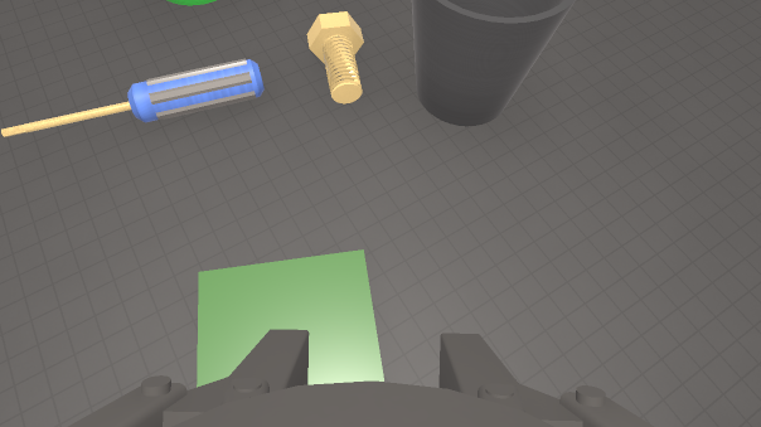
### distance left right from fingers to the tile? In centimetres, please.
Maybe 3.4 cm left.

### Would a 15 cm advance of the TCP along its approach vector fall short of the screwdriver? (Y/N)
N

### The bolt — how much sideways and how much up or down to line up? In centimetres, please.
The move is 1.9 cm left and 10.2 cm up.

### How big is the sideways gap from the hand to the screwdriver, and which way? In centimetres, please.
Around 9.5 cm left.

